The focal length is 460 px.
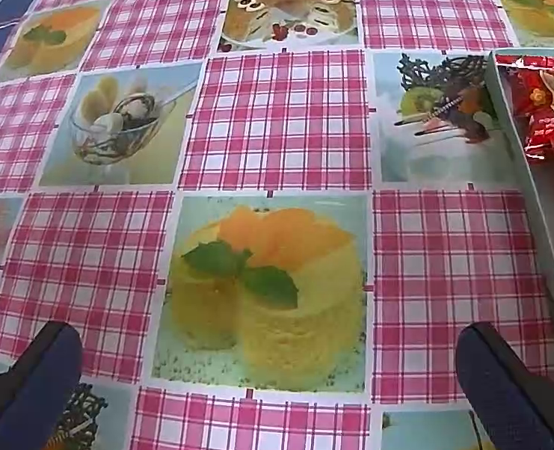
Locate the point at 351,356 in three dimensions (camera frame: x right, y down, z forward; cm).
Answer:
(3.8, 6.7, 22.5)

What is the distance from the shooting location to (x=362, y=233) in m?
0.256

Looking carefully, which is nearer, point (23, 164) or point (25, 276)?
point (25, 276)

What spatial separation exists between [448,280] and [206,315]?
0.436 ft

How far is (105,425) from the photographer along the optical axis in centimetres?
22.3

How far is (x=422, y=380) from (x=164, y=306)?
145 mm

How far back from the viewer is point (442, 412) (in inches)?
8.03

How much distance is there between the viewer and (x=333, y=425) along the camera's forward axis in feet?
0.687

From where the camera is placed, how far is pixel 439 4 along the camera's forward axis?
0.340m

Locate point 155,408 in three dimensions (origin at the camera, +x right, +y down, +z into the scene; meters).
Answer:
(-0.064, 0.098, 0.225)

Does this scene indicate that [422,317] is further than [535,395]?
Yes

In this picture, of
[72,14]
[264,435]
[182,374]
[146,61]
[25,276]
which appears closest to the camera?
[264,435]

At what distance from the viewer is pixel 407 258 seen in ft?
0.801

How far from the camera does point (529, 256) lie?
9.17 inches

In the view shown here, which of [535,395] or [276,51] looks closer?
[535,395]

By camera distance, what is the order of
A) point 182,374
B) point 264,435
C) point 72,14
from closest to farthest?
point 264,435 → point 182,374 → point 72,14

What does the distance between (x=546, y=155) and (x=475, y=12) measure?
0.173 meters

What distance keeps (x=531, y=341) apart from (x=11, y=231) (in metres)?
0.342

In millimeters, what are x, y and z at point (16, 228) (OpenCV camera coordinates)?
(-188, 5, 295)

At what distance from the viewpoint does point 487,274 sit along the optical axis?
0.233 meters

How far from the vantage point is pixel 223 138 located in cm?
30.3

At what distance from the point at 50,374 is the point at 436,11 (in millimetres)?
372

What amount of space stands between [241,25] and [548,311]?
1.029 ft
